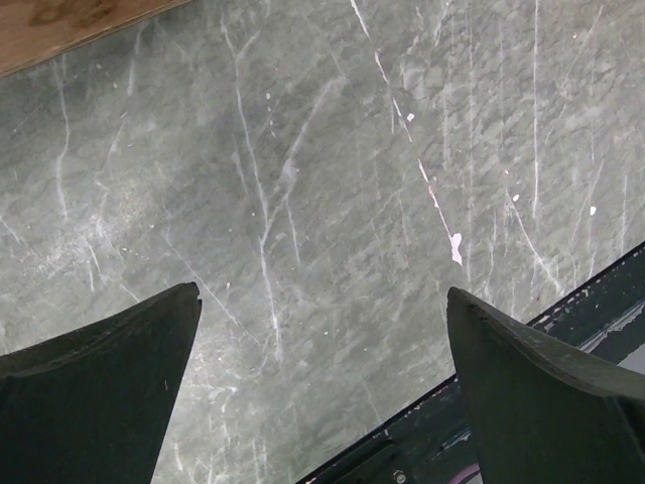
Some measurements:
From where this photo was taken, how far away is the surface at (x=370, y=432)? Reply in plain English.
The distance from the camera to the surface at (x=370, y=432) is 0.427 m.
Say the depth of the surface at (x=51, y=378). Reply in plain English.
From the viewpoint of this photo, the surface at (x=51, y=378) is 0.076 m away.
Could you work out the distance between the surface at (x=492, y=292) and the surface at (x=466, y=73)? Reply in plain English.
As the crow flies, the surface at (x=492, y=292) to the surface at (x=466, y=73) is 0.219 m.
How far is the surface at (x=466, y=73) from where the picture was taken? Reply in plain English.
The depth at the surface at (x=466, y=73) is 0.398 m.
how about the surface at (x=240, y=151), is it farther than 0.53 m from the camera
no
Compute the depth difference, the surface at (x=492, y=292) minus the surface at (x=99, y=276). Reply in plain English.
Compared with the surface at (x=99, y=276), the surface at (x=492, y=292) is farther from the lens by 0.107 m.
